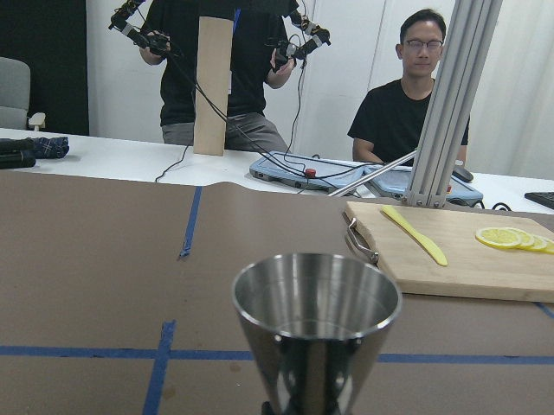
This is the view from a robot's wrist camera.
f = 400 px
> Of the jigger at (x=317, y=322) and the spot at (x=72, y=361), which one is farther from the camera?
The spot at (x=72, y=361)
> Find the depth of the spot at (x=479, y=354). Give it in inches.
14.3 inches
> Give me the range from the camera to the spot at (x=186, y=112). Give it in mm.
1536 millimetres
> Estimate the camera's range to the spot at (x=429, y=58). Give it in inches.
63.0 inches
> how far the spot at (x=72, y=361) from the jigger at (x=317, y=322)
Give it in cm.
21.7 centimetres
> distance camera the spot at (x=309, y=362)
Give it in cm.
13.5 centimetres
